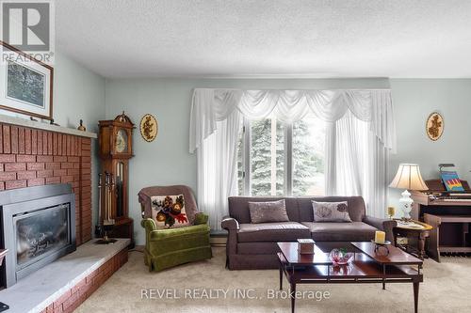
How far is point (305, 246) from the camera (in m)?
2.641
